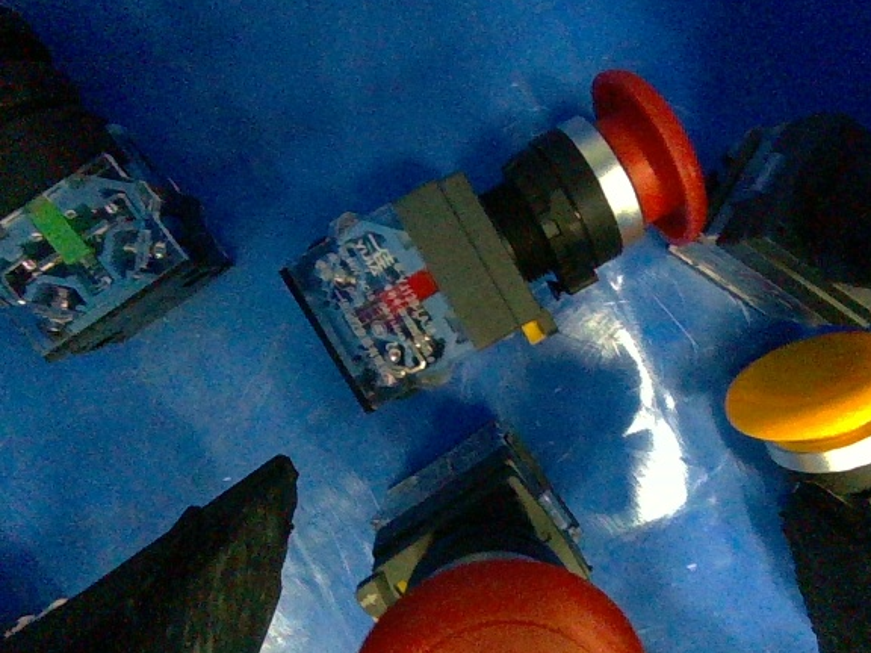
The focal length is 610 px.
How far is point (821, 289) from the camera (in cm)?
11.2
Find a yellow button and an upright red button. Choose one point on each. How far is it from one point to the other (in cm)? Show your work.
Yellow button: pixel (826, 387), depth: about 12.0 cm
Upright red button: pixel (507, 649), depth: about 6.8 cm
Difference in the image plane: about 7.1 cm
Depth difference = 12.0 - 6.8 = 5.2 cm
Straight-line distance = sqrt(difference in the image plane^2 + depth difference^2) = sqrt(7.1^2 + 5.2^2) = 8.8 cm
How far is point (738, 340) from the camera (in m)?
0.147
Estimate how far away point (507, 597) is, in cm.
7.1
